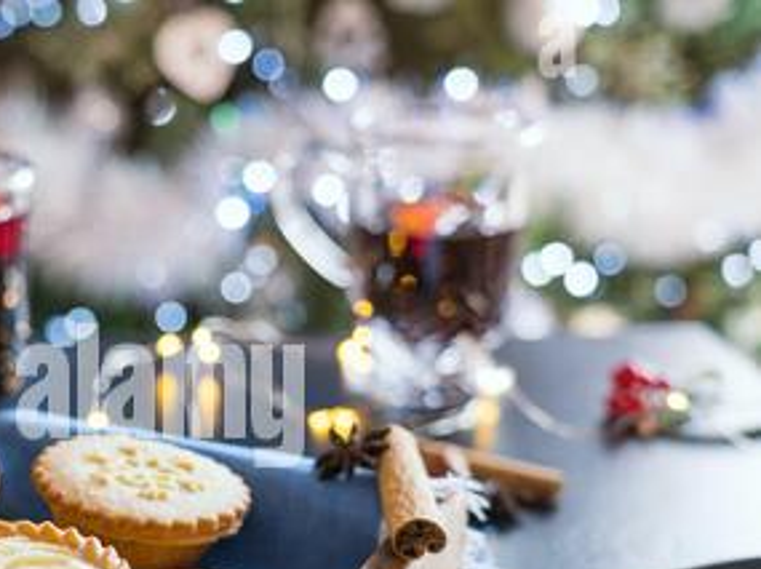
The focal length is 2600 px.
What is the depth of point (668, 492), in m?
0.962
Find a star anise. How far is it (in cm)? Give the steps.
Pixel: (351, 452)
Edge pixels: (316, 471), (388, 434)
Span in the image = sqrt((388 - 316)^2 + (471 - 434)^2) = 81 px
True span: about 2.6 cm
Depth = focal length * true span / span in the image = 2600 * 2.6 / 81 = 83.5 cm
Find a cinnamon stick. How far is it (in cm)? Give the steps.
Pixel: (500, 471)
Edge pixels: (420, 444), (562, 490)
Span in the image = sqrt((562 - 420)^2 + (490 - 444)^2) = 149 px
True span: about 5.4 cm
Depth = focal length * true span / span in the image = 2600 * 5.4 / 149 = 94.2 cm
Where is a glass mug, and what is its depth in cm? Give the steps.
Pixel: (415, 244)
Edge pixels: (409, 108), (423, 420)
Span in the image = sqrt((423 - 409)^2 + (420 - 108)^2) = 312 px
True span: about 12.2 cm
Depth = focal length * true span / span in the image = 2600 * 12.2 / 312 = 101.7 cm
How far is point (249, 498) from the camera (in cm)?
83.7
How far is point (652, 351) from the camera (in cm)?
110.9
